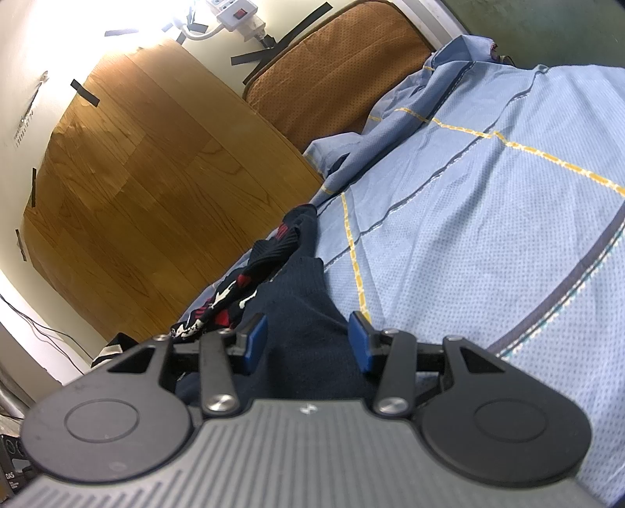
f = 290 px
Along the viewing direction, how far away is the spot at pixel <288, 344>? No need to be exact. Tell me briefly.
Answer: The depth of the spot at pixel <288, 344> is 14 cm.
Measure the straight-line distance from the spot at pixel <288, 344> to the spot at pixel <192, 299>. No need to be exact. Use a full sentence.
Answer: The distance separating the spot at pixel <288, 344> and the spot at pixel <192, 299> is roughly 53 cm.
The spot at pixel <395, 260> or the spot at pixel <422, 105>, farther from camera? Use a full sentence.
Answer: In terms of distance to the camera, between the spot at pixel <395, 260> and the spot at pixel <422, 105> the larger belongs to the spot at pixel <422, 105>.
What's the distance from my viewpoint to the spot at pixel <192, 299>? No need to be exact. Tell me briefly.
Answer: The depth of the spot at pixel <192, 299> is 61 cm.
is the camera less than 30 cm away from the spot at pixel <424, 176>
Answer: Yes
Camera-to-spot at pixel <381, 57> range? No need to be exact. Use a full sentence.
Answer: Measured from the camera, the spot at pixel <381, 57> is 43 cm away.
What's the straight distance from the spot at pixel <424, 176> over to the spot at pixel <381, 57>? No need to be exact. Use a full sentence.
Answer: The actual distance between the spot at pixel <424, 176> and the spot at pixel <381, 57> is close to 36 cm.
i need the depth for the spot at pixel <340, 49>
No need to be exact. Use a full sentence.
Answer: From the lens, the spot at pixel <340, 49> is about 43 cm away.
